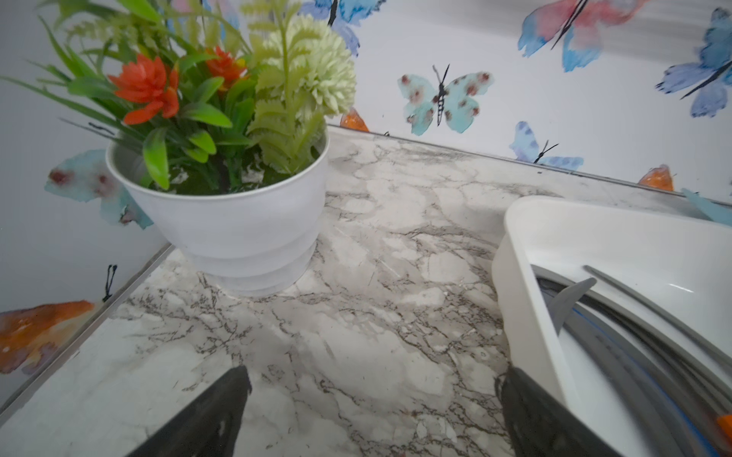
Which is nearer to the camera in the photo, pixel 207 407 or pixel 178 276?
pixel 207 407

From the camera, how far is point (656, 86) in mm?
362

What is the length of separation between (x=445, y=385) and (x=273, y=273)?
0.488 feet

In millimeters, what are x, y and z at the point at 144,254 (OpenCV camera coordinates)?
(-211, 20, 240)

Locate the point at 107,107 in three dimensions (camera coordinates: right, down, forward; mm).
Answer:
(-130, -58, 127)

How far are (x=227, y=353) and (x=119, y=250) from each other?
0.159 metres

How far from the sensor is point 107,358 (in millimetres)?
178

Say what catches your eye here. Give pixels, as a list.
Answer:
- box wall [527, 253]

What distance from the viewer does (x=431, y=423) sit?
0.172 meters

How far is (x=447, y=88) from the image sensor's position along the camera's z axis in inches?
16.23

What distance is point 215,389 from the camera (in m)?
0.079

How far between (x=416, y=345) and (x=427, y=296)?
4.6cm

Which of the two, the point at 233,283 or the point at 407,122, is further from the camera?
the point at 407,122

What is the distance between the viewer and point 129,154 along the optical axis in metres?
0.147

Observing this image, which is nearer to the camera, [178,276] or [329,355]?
[329,355]

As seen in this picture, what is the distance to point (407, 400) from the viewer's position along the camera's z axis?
0.589 ft

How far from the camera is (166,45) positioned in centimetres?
12.0

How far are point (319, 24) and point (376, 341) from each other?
0.197m
